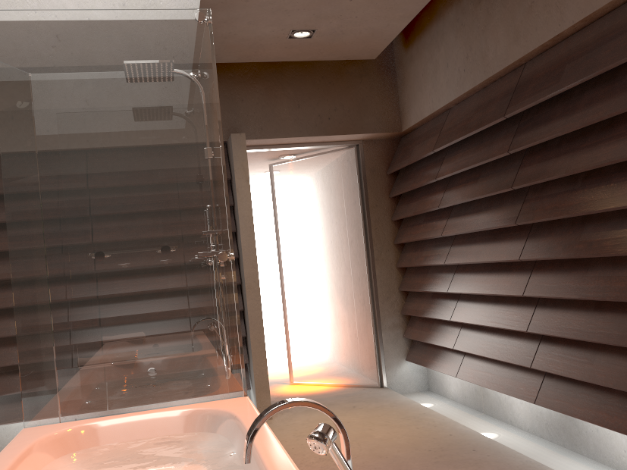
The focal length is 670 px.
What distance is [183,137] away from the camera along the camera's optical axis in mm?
2924

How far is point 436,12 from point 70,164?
8.89 feet

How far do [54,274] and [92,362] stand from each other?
397mm

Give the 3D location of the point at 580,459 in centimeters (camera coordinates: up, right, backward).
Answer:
(-113, 135, -334)

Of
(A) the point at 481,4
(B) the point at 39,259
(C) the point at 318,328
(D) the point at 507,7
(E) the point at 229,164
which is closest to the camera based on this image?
(B) the point at 39,259

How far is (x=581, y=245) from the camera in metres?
3.01

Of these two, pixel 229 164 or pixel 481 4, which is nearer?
pixel 481 4

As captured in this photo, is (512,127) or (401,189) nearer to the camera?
(512,127)

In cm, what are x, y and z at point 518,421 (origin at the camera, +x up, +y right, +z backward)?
(-113, 124, -402)

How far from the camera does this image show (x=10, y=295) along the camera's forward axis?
3.29 m

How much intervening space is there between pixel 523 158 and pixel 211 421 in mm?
2098

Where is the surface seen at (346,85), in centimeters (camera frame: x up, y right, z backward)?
(115, 25, -517)

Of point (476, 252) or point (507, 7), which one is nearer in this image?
point (507, 7)

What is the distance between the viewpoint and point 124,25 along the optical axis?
2.90 meters

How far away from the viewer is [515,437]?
12.6 ft

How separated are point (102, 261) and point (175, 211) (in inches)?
14.4

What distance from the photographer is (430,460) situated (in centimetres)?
334

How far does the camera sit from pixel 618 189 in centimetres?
276

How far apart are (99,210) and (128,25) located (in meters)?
0.80

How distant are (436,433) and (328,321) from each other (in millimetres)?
1962

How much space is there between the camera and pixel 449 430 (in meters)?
3.88

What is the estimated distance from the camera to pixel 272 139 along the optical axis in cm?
507

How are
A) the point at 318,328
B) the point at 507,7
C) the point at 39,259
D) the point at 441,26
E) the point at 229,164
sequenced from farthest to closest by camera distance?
the point at 318,328 → the point at 229,164 → the point at 441,26 → the point at 507,7 → the point at 39,259
